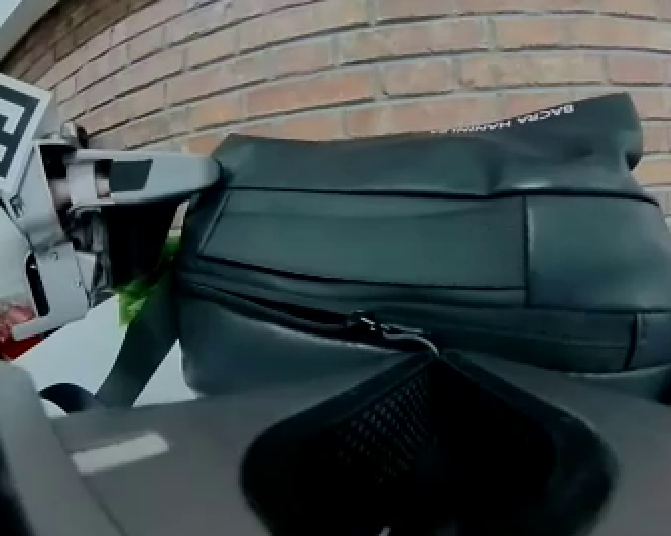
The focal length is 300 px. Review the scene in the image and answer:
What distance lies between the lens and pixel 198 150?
0.561 meters

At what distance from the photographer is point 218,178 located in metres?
0.221

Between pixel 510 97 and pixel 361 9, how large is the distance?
0.271 m

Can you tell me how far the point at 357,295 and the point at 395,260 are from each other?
2.5cm

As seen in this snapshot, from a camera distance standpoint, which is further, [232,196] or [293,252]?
[232,196]

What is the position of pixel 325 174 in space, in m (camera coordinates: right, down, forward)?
(-0.007, -0.049, 0.160)

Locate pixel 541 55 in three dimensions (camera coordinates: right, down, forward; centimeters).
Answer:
(28.1, -30.9, 30.2)

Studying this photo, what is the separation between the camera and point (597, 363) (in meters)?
0.094

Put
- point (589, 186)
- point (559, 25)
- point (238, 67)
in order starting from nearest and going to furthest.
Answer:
1. point (589, 186)
2. point (559, 25)
3. point (238, 67)

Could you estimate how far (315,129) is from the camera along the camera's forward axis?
46.9 centimetres

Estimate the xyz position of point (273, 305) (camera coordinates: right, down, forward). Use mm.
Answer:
(-34, 20, 173)

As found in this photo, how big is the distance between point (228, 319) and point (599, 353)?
0.192 metres

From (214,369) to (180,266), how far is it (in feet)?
0.229

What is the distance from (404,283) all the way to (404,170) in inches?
2.04

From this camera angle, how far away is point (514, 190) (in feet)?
0.331

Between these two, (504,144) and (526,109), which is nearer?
(504,144)

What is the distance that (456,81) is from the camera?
36.5 cm

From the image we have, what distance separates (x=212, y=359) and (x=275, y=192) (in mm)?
114

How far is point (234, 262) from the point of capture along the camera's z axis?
18.5cm

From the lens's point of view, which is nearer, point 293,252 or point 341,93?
point 293,252

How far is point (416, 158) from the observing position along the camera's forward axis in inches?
5.20

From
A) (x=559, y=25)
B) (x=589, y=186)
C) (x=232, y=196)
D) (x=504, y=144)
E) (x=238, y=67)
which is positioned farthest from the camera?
(x=238, y=67)

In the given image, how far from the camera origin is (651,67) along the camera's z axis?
232 mm
